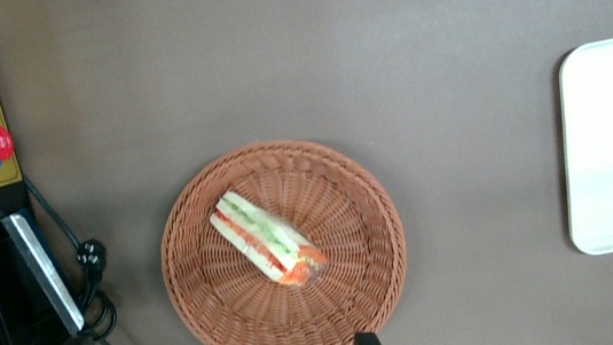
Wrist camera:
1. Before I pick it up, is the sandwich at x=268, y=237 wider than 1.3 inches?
yes
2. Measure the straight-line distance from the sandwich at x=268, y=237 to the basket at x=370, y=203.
Around 5.3 inches, point to point.
